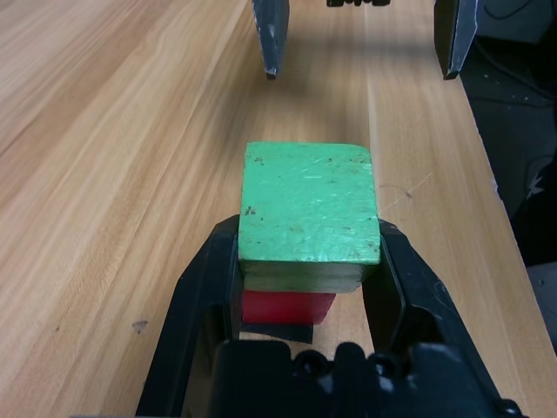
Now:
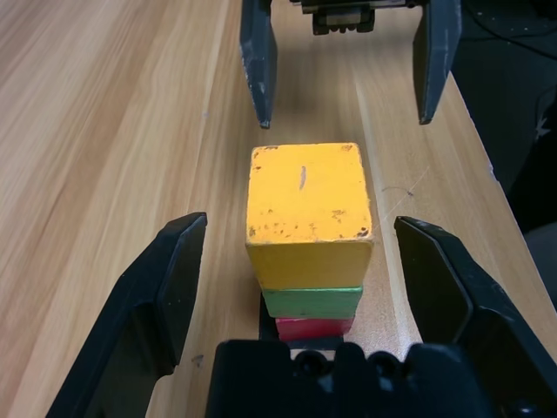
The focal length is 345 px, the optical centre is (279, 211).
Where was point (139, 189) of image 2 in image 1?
[118, 136]
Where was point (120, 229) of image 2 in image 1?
[87, 172]
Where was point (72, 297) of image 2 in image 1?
[11, 231]
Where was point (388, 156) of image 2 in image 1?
[391, 155]
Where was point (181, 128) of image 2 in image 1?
[178, 88]
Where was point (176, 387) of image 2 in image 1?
[107, 351]
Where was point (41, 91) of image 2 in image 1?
[37, 24]
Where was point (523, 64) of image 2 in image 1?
[521, 126]
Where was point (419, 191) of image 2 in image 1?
[418, 194]
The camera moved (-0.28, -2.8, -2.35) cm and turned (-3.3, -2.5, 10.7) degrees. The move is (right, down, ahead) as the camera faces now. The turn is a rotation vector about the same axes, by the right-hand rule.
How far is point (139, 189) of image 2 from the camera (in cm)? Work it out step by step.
In image 1: (118, 136)
Lens distortion: small
With the camera's turn undone = (118, 136) rotated by (3.3, 2.5, -10.7) degrees = (121, 147)
Parallax in y = 147 - 189 = -42 px
Pixels from centre = 147 - 211 = -64 px
Depth = (focal length * move down - pixels from centre * move ahead) / parallax = (345 * (-2.8) - (-64) * (-2.35)) / (-42) = (-966 - 150.4) / (-42) = -1116.4 / (-42) = 26.6 cm
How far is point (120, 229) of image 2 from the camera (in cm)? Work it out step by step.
In image 1: (87, 172)
Lens distortion: small
With the camera's turn undone = (87, 172) rotated by (3.3, 2.5, -10.7) degrees = (100, 187)
Parallax in y = 187 - 229 = -42 px
Pixels from centre = 187 - 211 = -24 px
Depth = (focal length * move down - pixels from centre * move ahead) / parallax = (345 * (-2.8) - (-24) * (-2.35)) / (-42) = (-966 - 56.4) / (-42) = -1022.4 / (-42) = 24.3 cm
